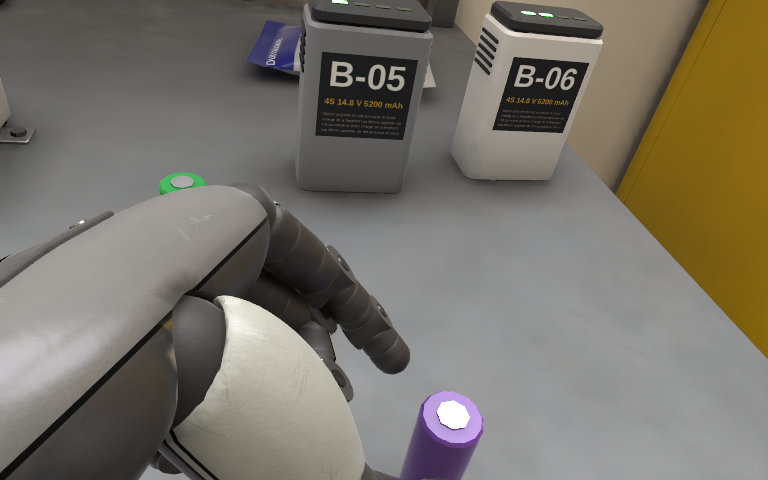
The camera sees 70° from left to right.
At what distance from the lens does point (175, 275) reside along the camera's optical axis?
77mm

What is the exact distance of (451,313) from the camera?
279 millimetres

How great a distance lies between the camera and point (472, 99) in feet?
1.235

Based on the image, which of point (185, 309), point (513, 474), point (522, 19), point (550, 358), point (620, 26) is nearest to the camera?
point (185, 309)

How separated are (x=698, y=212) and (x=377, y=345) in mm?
775

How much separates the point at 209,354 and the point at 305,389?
0.049 feet

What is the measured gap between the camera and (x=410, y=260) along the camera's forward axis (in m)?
0.308

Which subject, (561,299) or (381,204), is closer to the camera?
(561,299)

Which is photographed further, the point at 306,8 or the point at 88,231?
the point at 306,8

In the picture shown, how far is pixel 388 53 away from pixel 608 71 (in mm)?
647

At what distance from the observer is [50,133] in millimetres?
357

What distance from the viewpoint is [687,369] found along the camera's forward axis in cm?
27.2

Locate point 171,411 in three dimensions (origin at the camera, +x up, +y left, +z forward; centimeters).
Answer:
(-2.1, 2.6, 6.8)

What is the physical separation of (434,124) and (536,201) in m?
0.122

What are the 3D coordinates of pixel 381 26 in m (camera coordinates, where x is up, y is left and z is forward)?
(0.115, 0.001, 0.292)

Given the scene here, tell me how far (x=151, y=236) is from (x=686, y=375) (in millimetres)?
272

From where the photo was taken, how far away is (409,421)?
22.4 centimetres

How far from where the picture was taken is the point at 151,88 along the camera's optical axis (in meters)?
0.431

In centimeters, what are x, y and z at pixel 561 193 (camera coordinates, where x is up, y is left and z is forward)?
(3.4, -12.9, 39.6)

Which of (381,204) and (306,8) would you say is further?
(381,204)

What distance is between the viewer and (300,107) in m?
0.329

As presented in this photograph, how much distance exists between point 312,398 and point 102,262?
34 mm

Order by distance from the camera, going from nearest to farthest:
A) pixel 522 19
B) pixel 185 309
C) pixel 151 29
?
pixel 185 309 < pixel 522 19 < pixel 151 29
